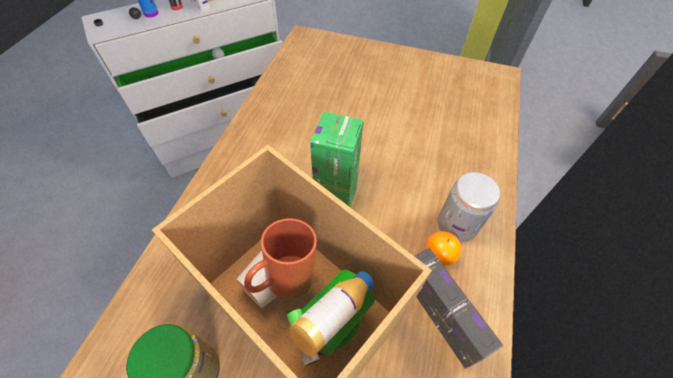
Q1. How far is the box at (455, 314) from me, looking through this camera? No need to be exact. Reply in plain English.
A1. The depth is 21 inches.

Q2. Looking at this photo, what's the depth of the mug at (287, 249)? No need to be exact. Reply in plain English.
A2. 23 inches.

Q3. Distance from camera to the surface at (151, 226) minus distance to the jar at (469, 205): what is it? No need to be exact. Reply in plain English.
A3. Something like 40 inches.

Q4. What distance separates the surface at (221, 243) from the camera? No need to be exact. Reply in plain English.
A4. 24 inches, roughly.

Q5. I need to know which is nearer the camera, the bottle at (330, 313) or the surface at (46, 271). Reply in plain English.
A5. The bottle at (330, 313) is closer to the camera.

